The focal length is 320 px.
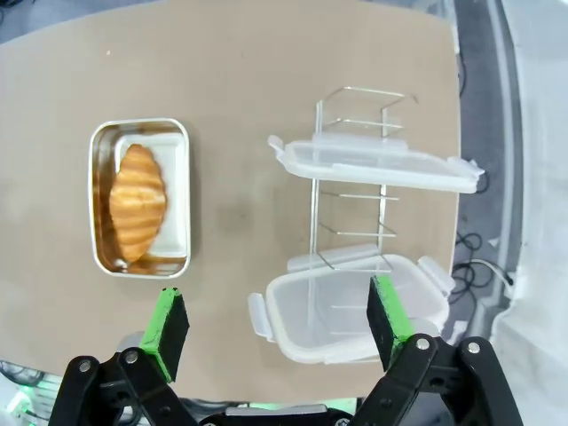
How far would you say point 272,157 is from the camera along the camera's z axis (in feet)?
1.315

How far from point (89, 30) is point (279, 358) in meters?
0.562

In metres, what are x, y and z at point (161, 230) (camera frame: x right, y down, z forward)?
(-0.162, 0.015, 0.408)

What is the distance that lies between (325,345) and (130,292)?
29.3cm

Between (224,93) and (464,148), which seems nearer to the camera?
(224,93)

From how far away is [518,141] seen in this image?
4.167 feet

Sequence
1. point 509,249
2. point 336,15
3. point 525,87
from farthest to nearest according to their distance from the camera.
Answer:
point 509,249
point 525,87
point 336,15

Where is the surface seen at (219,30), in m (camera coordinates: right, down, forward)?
(-0.084, -0.248, 0.371)

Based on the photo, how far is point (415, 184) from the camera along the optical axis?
252mm

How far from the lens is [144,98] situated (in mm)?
379

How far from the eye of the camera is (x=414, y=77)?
39.1 cm

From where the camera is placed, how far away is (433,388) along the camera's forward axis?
0.085 m

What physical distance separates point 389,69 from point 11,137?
0.578 m

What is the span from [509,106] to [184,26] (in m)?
1.581

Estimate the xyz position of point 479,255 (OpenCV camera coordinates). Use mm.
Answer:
(962, 177, 1387)

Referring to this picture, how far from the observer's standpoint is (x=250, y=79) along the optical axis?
1.259 ft

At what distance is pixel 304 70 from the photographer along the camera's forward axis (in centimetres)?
38.5

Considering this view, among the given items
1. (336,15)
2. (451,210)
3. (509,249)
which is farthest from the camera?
(509,249)

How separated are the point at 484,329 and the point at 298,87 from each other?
5.528 feet

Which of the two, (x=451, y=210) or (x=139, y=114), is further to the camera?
(x=451, y=210)

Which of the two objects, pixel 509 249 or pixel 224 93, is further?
pixel 509 249

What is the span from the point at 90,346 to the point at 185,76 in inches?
17.04

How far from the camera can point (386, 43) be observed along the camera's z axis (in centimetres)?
38.3
